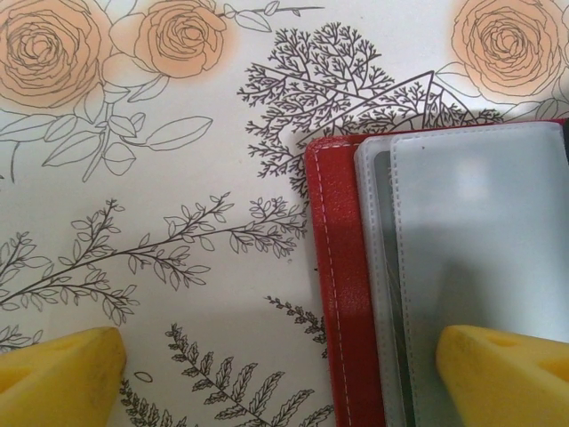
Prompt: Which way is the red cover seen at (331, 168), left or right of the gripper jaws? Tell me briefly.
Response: The red cover seen at (331, 168)? right.

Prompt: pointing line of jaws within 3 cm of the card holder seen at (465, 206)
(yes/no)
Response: no

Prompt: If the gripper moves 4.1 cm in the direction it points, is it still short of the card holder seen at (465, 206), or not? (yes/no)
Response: no

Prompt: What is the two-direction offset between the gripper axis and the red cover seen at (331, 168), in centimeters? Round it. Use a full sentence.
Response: It's 1 cm to the right and 4 cm up in the gripper's frame.

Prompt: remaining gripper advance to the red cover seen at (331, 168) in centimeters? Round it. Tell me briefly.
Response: Looks like 2 cm.

